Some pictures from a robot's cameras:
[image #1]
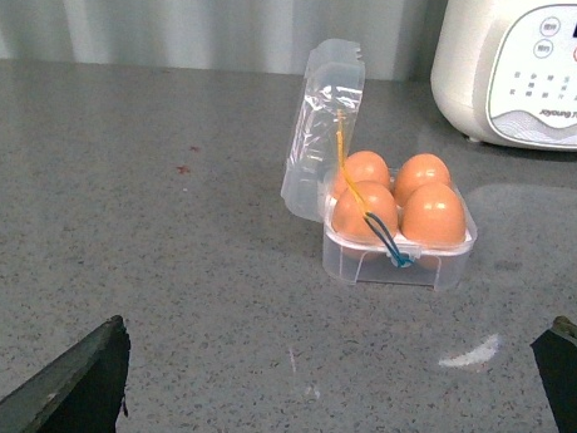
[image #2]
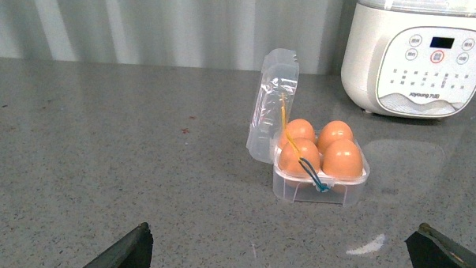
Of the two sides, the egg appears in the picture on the right.
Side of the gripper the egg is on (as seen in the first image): right
